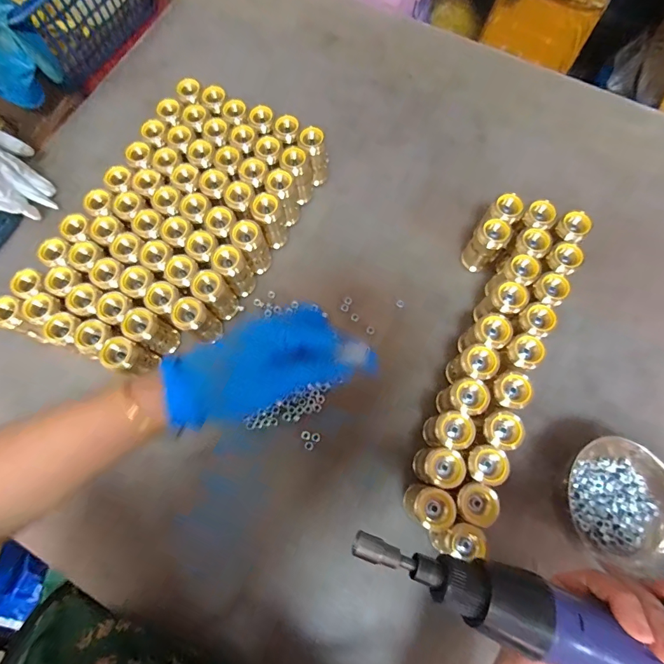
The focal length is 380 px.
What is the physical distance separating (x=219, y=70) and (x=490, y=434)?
538mm

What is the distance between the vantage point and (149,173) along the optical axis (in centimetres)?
40.2

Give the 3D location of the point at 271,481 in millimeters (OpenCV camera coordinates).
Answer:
(-58, 143, 362)

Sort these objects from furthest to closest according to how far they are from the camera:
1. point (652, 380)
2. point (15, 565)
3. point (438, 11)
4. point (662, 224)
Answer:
point (438, 11) → point (15, 565) → point (662, 224) → point (652, 380)

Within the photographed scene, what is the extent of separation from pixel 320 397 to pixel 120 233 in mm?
262

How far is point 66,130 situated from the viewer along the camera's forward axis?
0.495 meters

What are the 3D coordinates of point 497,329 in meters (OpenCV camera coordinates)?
(0.150, -0.003, 0.343)

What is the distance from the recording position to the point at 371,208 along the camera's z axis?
43.7 centimetres

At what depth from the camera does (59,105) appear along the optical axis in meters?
0.498

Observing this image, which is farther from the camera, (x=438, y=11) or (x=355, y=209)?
(x=438, y=11)

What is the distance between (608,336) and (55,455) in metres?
0.490

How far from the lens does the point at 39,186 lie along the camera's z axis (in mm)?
444

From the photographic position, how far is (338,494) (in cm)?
36.1

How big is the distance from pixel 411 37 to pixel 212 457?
55.7 cm

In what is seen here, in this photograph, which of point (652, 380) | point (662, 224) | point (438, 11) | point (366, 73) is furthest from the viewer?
point (438, 11)

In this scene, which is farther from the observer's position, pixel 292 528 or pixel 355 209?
pixel 355 209

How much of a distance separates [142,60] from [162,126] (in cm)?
18.7

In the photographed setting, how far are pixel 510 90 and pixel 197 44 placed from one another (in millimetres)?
410

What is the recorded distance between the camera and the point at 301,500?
0.359 metres

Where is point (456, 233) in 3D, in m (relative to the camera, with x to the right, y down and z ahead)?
(0.143, -0.113, 0.434)

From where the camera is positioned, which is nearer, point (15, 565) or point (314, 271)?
point (314, 271)

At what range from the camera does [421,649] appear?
1.021 ft

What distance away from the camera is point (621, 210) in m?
0.423
